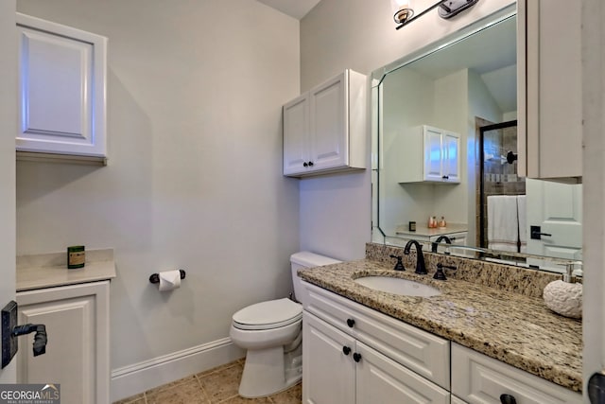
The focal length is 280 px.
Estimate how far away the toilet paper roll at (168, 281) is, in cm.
177.8
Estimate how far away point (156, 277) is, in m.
1.812
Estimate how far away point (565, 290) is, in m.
0.899
